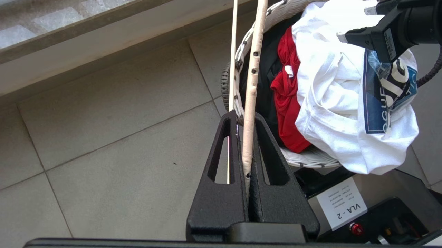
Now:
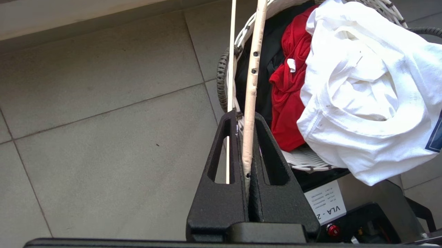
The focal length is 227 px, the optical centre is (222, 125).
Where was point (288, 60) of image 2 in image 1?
[286, 66]
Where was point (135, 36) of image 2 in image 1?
[146, 65]
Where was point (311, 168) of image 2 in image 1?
[322, 165]
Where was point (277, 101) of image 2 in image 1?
[280, 105]
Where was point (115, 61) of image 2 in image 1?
[130, 90]
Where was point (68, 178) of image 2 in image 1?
[94, 203]
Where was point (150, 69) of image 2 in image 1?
[161, 93]
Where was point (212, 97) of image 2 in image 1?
[222, 113]
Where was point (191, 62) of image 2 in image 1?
[199, 82]
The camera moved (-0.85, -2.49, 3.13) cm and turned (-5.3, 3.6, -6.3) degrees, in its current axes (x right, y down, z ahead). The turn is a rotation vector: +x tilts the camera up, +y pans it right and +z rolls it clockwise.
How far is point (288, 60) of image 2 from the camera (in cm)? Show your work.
In image 1: (286, 66)
Lens distortion: small
Corrected for the turn = (286, 66) rotated by (5.3, -3.6, 6.3) degrees = (280, 51)
Disparity in y = 51 - 60 = -9 px, too small to triangulate
Depth ~ 41.8 cm
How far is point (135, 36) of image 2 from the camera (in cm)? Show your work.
In image 1: (146, 65)
Lens distortion: small
Corrected for the turn = (146, 65) rotated by (5.3, -3.6, 6.3) degrees = (136, 31)
Disparity in y = 31 - 36 = -5 px, too small to triangulate
Depth ~ 67.8 cm
